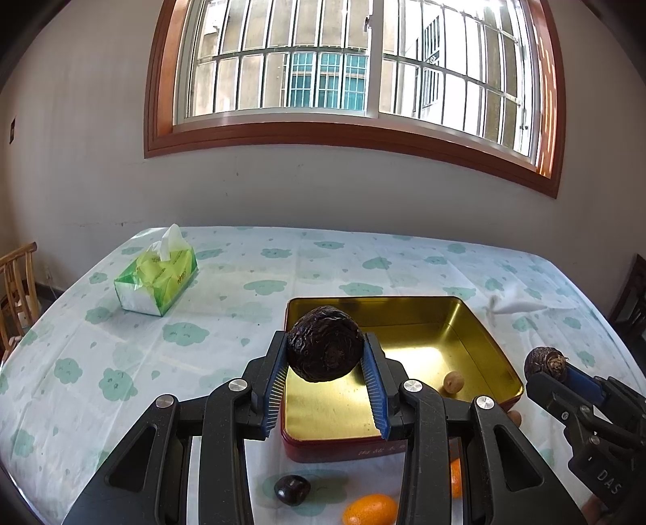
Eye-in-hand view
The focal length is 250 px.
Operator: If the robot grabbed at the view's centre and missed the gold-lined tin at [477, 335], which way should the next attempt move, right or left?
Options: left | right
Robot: right
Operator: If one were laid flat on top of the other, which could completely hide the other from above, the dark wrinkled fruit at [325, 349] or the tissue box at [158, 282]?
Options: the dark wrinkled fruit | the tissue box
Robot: the tissue box
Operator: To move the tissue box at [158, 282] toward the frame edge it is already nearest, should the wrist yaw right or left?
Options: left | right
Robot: right
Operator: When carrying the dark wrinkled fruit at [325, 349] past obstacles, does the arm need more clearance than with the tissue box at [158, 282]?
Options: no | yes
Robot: no
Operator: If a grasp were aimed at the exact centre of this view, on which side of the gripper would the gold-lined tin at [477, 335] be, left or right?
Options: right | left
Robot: right
